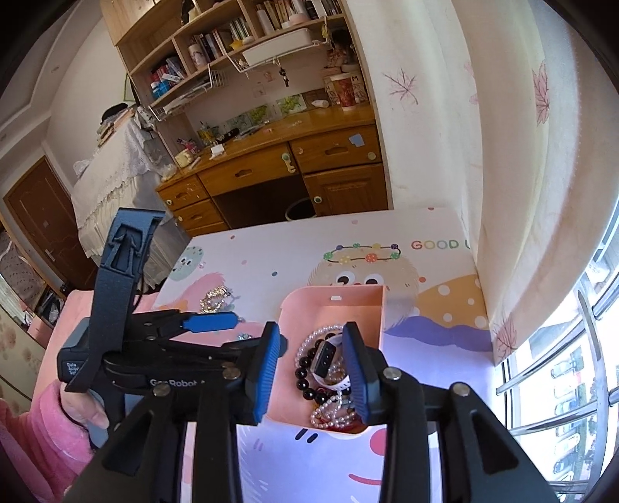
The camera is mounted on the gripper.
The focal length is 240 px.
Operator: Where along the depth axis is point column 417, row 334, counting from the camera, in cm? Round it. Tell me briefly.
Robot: Point column 417, row 334 is at a depth of 27 cm.
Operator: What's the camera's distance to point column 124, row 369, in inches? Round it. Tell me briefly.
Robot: From where the picture was taken, point column 124, row 369 is about 3 in away.
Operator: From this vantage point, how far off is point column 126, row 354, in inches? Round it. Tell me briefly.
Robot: In camera coordinates, point column 126, row 354 has a depth of 4 in.
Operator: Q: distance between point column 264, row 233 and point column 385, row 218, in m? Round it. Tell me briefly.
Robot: The Euclidean distance from point column 264, row 233 to point column 385, row 218 measures 0.26 m.
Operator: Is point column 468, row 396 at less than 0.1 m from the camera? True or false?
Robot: True.
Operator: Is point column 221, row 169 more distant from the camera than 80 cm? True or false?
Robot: True.
